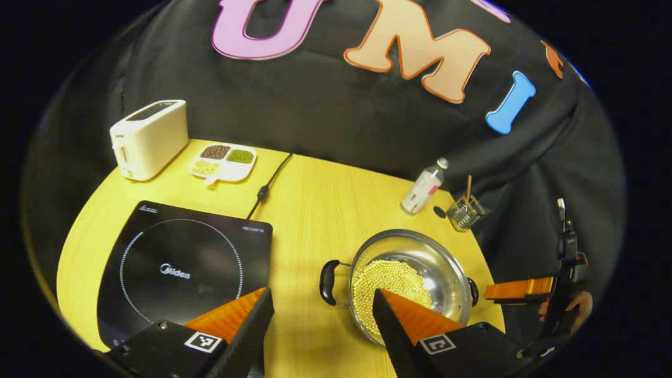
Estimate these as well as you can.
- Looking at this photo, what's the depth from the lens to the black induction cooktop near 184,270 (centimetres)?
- ~19.3 centimetres
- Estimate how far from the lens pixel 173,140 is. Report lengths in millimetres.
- ~390 millimetres
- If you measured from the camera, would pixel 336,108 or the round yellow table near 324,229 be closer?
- the round yellow table near 324,229
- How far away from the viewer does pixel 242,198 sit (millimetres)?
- ~390 millimetres
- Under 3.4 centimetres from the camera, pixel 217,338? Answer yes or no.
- no
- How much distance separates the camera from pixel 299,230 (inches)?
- ~14.7 inches
